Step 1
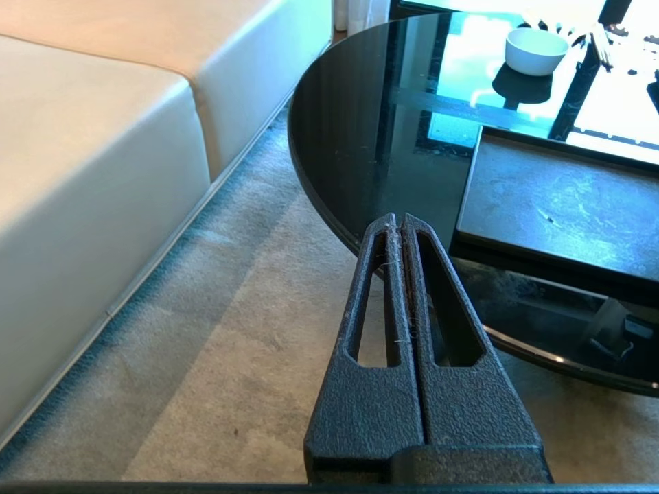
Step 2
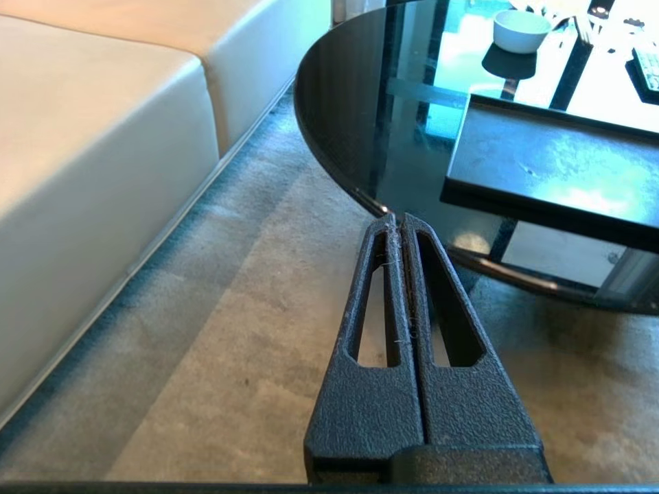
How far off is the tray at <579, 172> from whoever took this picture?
It's roughly 606 millimetres from the lens.

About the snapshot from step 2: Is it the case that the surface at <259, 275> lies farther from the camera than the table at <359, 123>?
yes

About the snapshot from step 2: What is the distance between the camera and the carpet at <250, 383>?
The carpet at <250, 383> sits about 859 millimetres away.

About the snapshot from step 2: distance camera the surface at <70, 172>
That's 662 millimetres.

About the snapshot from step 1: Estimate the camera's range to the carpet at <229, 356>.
Close to 899 millimetres.

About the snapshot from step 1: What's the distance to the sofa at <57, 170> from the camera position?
Its depth is about 627 millimetres.

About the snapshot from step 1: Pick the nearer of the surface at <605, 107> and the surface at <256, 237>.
I'd say the surface at <605, 107>.

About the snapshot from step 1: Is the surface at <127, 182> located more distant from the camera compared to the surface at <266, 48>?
no

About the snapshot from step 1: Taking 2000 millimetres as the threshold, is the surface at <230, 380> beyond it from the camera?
no

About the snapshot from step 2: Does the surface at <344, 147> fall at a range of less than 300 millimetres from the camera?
no

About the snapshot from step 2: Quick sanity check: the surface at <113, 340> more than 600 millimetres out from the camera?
yes

